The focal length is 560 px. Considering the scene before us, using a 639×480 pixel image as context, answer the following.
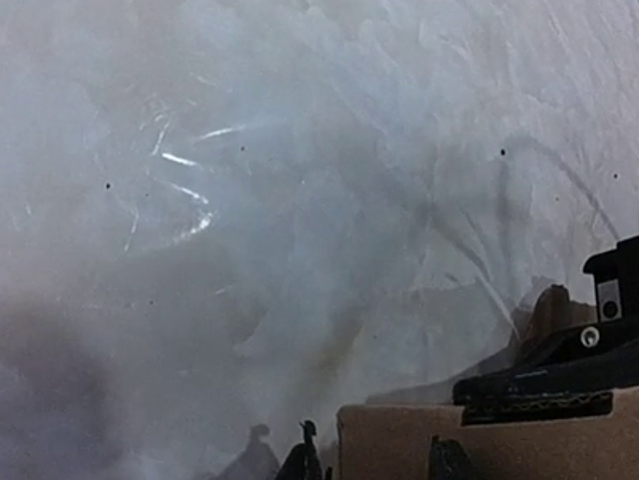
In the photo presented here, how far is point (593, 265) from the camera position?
17.3cm

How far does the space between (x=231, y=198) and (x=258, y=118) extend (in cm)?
2.2

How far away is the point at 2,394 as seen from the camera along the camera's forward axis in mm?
83

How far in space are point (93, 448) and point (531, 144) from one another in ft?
0.655

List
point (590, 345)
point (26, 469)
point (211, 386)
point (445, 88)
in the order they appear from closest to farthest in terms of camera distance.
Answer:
point (26, 469) → point (211, 386) → point (590, 345) → point (445, 88)

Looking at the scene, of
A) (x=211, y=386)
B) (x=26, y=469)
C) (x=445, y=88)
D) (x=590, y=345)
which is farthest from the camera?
(x=445, y=88)

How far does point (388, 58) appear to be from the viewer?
0.559ft

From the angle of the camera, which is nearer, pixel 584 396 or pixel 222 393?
pixel 584 396

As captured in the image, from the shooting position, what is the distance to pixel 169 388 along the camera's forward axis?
104 mm

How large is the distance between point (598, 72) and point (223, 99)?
11.01 inches

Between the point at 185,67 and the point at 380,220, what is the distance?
0.214 feet

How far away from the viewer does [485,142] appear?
0.196m

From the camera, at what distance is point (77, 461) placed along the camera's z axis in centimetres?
8.9

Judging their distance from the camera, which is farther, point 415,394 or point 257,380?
point 415,394

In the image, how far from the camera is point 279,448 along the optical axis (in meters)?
0.116

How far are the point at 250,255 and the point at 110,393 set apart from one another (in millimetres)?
43

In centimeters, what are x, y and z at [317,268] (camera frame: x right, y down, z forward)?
(0.0, 0.7, 13.4)

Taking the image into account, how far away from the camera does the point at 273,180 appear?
131 millimetres

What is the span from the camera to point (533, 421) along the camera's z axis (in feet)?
0.297

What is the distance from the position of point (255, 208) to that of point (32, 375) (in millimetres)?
61

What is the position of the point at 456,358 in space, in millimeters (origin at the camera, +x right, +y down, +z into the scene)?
(39, 35, 159)

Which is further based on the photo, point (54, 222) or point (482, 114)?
point (482, 114)

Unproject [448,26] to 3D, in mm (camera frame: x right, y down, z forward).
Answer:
(49, -81, 200)
